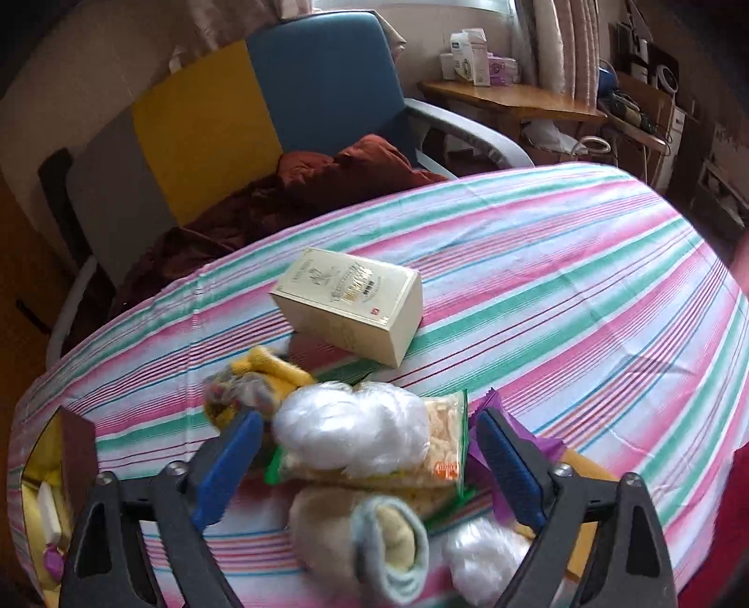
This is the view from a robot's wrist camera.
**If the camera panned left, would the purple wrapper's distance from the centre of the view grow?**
yes

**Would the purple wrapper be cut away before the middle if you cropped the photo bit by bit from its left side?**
no

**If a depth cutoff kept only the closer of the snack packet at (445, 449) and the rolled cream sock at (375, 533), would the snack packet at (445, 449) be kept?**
no

